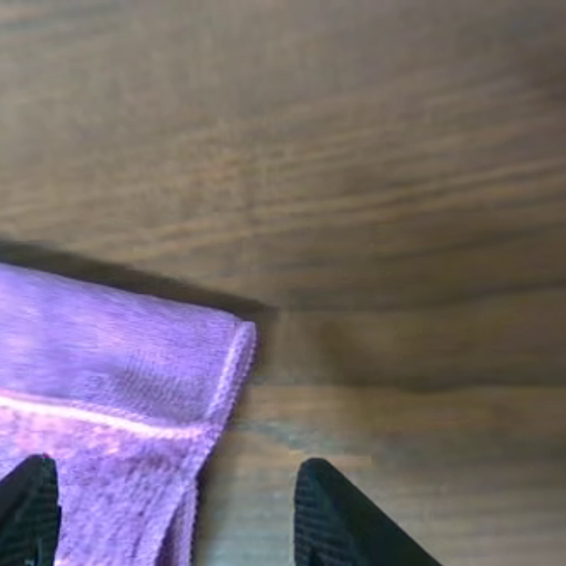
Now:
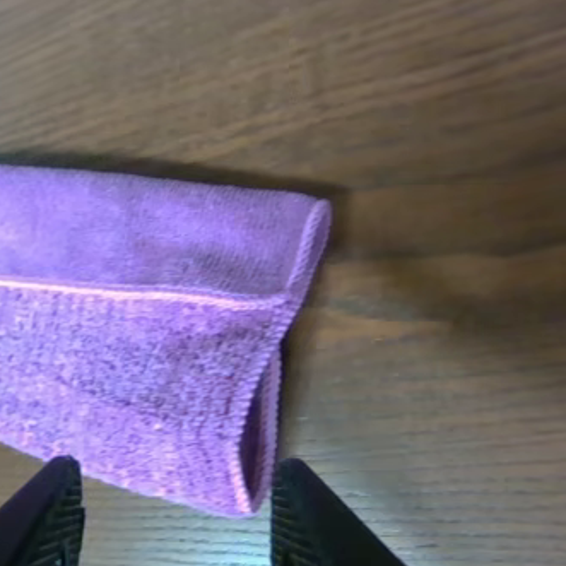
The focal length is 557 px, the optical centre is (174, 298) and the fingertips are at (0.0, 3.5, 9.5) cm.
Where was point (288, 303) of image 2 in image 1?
[207, 432]
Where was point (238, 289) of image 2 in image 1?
[155, 413]
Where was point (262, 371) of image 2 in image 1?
[176, 508]
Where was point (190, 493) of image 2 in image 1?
out of view
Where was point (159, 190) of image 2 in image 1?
[80, 295]
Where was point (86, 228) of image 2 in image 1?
out of view
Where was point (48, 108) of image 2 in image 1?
out of view
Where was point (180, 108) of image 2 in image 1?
[109, 204]
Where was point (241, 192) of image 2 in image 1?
[165, 305]
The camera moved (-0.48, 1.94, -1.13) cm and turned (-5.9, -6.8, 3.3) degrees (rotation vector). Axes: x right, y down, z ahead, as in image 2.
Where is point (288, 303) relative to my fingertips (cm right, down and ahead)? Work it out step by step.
In image 1: (207, 432)
Lens distortion: small
Without the rotation = (207, 432) rotated by (5.9, 6.8, -3.3) degrees = (279, 370)
Parallax in y = 370 - 303 = 67 px
Pixels from centre = 370 - 298 = 72 px
Depth = (focal length * move down - pixels from centre * move ahead) / parallax = (557 * 1.94 - 72 * (-1.13)) / 67 = (1080.58 - (-81.36)) / 67 = 1161.94 / 67 = 17.3 cm
Right of the camera = (x - centre x) * depth / focal length = (288 - 174) * 17.3 / 557 = 3.5 cm
Down from the camera = (y - centre y) * depth / focal length = (303 - 298) * 17.3 / 557 = 0.2 cm
From the fingertips = (right, down, depth) - fingertips = (3.5, 0.2, 17.3) - (0.0, 3.5, 9.5) = (3.5, -3.3, 7.8) cm
Is that point where the fingertips would close? no
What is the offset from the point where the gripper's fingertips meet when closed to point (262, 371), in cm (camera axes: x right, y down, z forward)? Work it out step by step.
In image 1: (176, 508)
Lens distortion: small
Without the rotation = (176, 508) rotated by (5.9, 6.8, -3.3) degrees = (252, 444)
Parallax in y = 444 - 371 = 73 px
Pixels from centre = 444 - 298 = 146 px
Depth = (focal length * move down - pixels from centre * move ahead) / parallax = (557 * 1.94 - 146 * (-1.13)) / 73 = (1080.58 - (-164.98)) / 73 = 1245.56 / 73 = 17.1 cm
Right of the camera = (x - centre x) * depth / focal length = (262 - 174) * 17.1 / 557 = 2.7 cm
Down from the camera = (y - centre y) * depth / focal length = (371 - 298) * 17.1 / 557 = 2.2 cm
From the fingertips = (right, down, depth) - fingertips = (2.7, 2.2, 17.1) - (0.0, 3.5, 9.5) = (2.7, -1.3, 7.6) cm
Is that point where the fingertips would close? no
